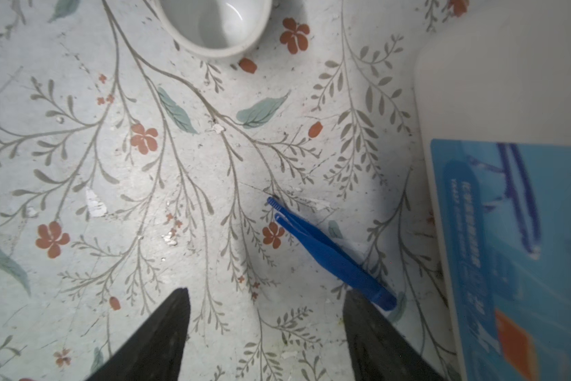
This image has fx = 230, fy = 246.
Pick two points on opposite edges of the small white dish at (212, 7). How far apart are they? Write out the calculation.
True size ~ 4.1 cm
Edge pixels: (158, 16), (269, 16)
Apparent size = 269 - 158 = 111 px
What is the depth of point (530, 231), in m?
0.081
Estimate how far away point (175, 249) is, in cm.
13.4
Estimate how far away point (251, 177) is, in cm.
13.1
